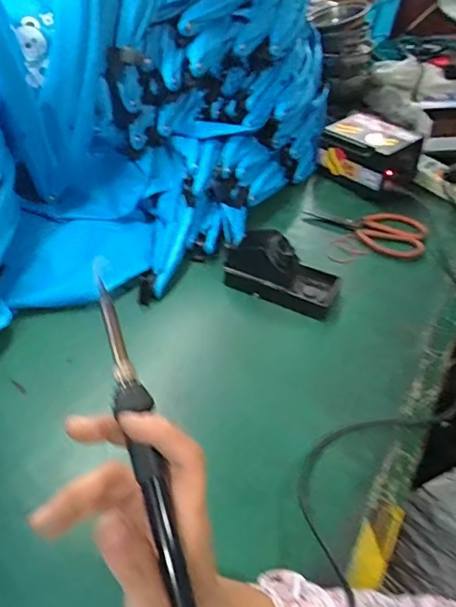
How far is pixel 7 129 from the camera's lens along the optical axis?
637 millimetres

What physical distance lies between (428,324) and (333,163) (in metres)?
0.34

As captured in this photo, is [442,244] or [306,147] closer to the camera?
[442,244]

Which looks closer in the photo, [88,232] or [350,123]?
[88,232]

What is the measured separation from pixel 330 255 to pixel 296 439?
1.028 feet

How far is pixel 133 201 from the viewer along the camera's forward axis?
72.6cm

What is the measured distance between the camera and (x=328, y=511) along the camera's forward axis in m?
0.47

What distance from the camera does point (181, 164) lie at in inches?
29.32

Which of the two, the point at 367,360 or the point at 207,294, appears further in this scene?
the point at 207,294

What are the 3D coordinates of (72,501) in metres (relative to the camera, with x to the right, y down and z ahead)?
(-0.090, 0.115, 0.282)

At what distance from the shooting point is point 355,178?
2.645 feet

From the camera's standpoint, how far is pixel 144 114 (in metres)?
0.70

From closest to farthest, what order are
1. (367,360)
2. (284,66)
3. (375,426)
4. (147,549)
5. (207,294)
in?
1. (147,549)
2. (375,426)
3. (367,360)
4. (207,294)
5. (284,66)

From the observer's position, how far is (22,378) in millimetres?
578

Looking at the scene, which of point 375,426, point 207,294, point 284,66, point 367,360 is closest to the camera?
point 375,426

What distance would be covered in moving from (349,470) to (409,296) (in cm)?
28.6

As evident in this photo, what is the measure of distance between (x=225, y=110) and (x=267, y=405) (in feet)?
1.53

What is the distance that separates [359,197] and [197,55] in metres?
0.34

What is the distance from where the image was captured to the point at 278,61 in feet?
2.43

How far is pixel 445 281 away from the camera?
673mm

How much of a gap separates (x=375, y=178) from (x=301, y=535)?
0.55m

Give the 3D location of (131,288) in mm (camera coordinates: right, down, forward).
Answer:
(-130, -21, 654)

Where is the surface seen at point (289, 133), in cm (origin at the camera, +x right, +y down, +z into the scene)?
(9.9, -27.2, 77.5)
